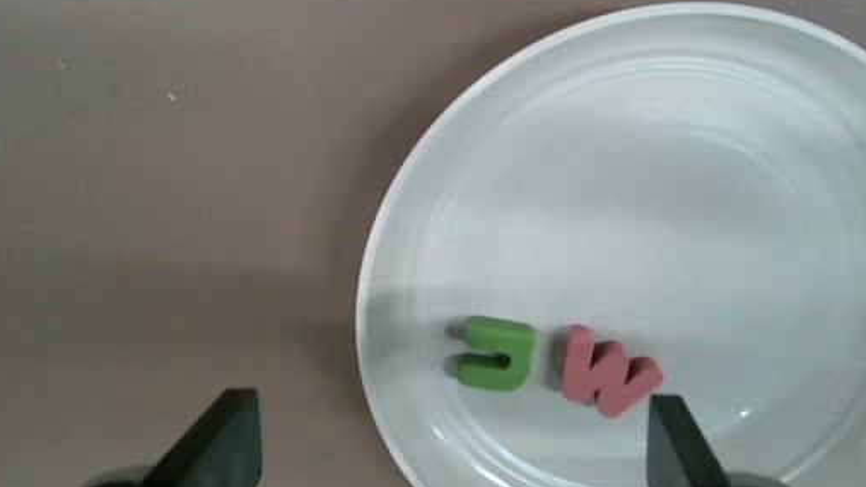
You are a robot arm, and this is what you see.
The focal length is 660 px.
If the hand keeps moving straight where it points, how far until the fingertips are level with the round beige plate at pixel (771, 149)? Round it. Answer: Estimated 6 centimetres.
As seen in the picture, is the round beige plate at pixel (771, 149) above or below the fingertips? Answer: The round beige plate at pixel (771, 149) appears above the fingertips in the picture.
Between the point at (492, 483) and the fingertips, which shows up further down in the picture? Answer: The point at (492, 483) is further down in the picture.
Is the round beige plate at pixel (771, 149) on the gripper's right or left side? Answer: For the round beige plate at pixel (771, 149), it's right.
